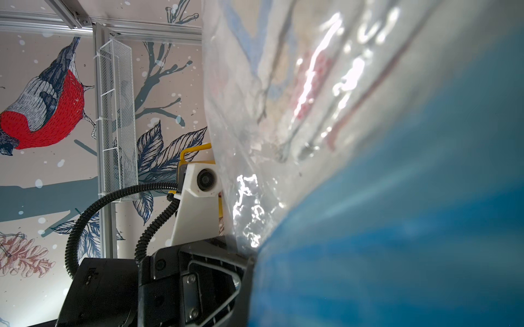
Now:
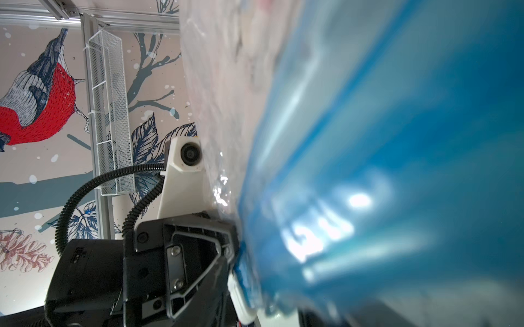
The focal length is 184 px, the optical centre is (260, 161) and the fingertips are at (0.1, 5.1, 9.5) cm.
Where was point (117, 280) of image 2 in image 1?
[126, 302]
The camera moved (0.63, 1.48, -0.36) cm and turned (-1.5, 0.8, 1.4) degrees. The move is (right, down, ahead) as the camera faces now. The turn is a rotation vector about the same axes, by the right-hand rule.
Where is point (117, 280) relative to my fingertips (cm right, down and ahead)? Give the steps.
Same point in image 1: (126, 302)
Lens distortion: small
Corrected for the turn = (126, 302) rotated by (1.5, -0.8, -1.4) degrees = (128, 299)
Disparity in y = 299 - 280 = 19 px
Pixels from centre = 299 - 161 = 138 px
Depth = (focal length * move down - pixels from centre * move ahead) / disparity = (184 * 1.48 - 138 * (-0.36)) / 19 = (272.32 - (-49.68)) / 19 = 322 / 19 = 16.9 cm
Right of the camera: about -13.2 cm
Down from the camera: about 10.2 cm
Offset = (right, down, depth) - fingertips = (-13.2, 10.2, 16.9) - (0.1, 5.1, 9.5) = (-13.3, 5.1, 7.4) cm
If I closed now, would that point be between the fingertips? no
